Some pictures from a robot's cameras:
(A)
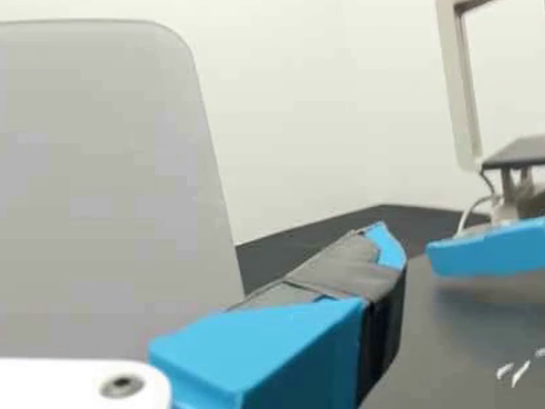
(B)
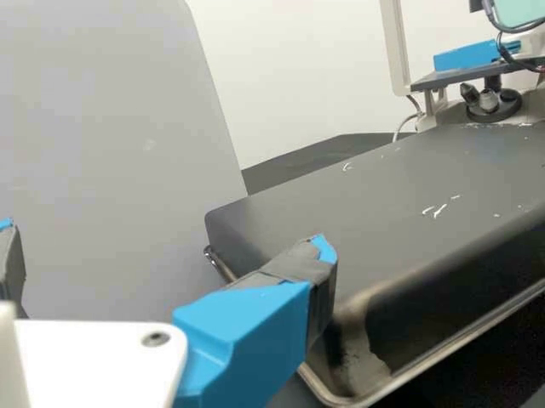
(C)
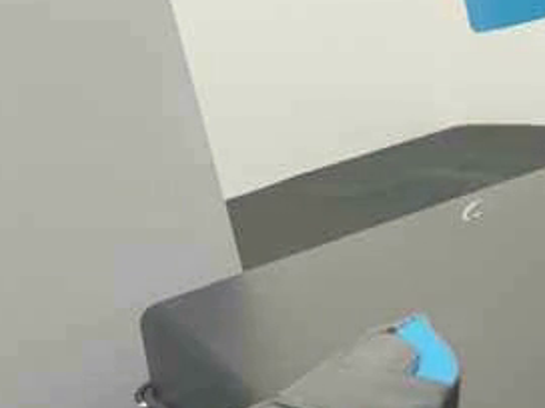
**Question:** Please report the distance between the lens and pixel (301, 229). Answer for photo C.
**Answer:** 98.1cm

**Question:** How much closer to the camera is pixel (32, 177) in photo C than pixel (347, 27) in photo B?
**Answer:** 73.4cm

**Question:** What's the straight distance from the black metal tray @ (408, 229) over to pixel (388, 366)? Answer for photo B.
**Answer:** 9.6cm

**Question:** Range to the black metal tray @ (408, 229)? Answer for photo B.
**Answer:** 26.0cm

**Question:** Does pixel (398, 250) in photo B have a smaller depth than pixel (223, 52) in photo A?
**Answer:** yes

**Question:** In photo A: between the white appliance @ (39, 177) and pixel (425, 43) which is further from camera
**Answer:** pixel (425, 43)

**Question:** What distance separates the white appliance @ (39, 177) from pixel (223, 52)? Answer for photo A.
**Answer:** 85.1cm

